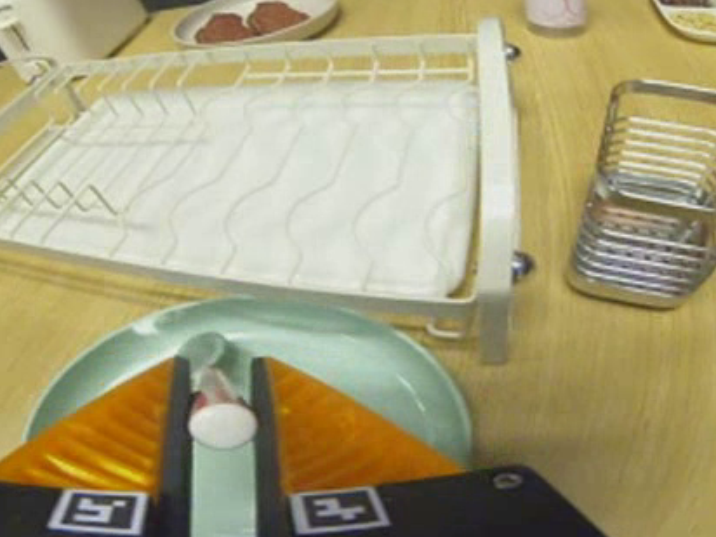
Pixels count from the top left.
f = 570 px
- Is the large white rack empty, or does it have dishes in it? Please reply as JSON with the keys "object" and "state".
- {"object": "white rack", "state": "empty"}
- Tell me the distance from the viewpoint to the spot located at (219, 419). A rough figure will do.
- 12 centimetres.
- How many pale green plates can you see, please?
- One plate
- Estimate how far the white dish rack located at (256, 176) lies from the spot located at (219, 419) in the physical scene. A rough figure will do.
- 31 centimetres.
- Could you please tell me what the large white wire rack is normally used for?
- Drying washed dishes
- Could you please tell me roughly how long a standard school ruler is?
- A standard school ruler is about 30 centimetres long.
